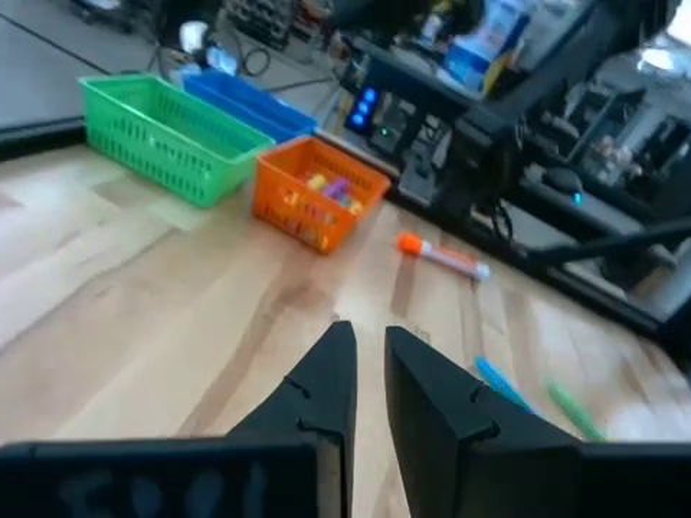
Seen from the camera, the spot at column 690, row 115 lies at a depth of 3862 mm.
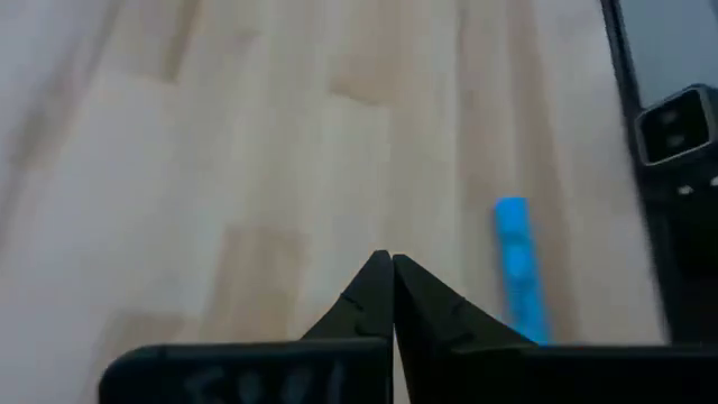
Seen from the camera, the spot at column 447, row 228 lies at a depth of 217 mm.
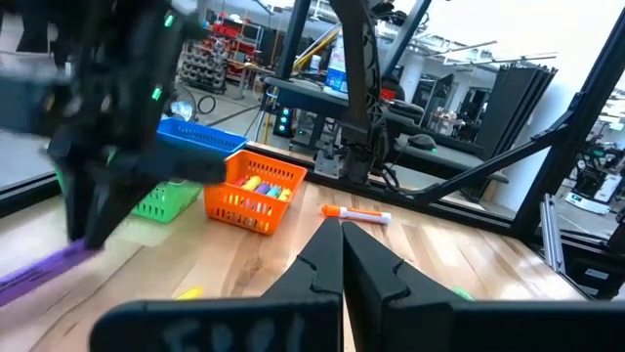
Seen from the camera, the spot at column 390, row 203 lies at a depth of 628 mm.
